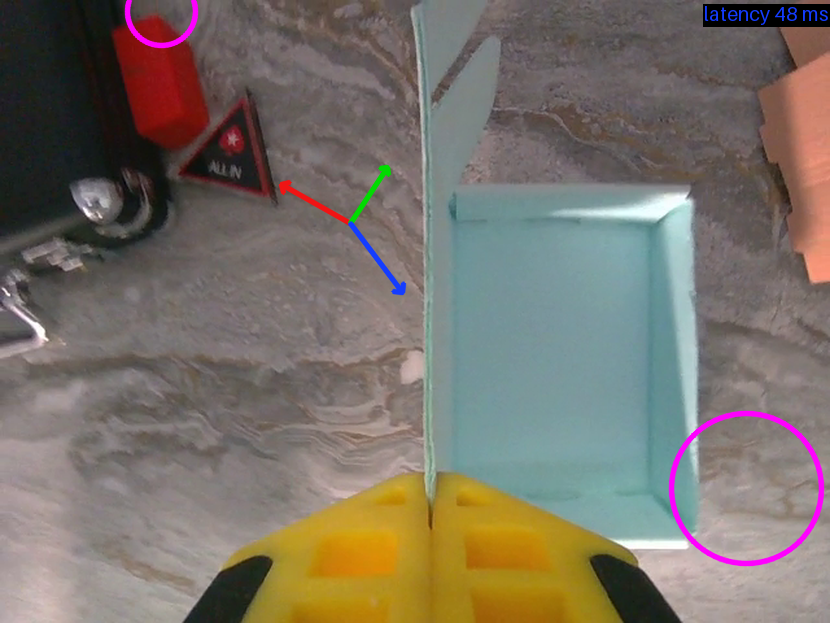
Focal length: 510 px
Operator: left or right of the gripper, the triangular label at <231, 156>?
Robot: Left.
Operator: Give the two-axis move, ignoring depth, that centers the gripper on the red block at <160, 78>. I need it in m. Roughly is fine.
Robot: Left 0.14 meters, up 0.07 meters.
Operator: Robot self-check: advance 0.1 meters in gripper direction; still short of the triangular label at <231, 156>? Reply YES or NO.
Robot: YES.
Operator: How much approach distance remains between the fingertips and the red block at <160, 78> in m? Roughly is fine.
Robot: 0.23 meters.
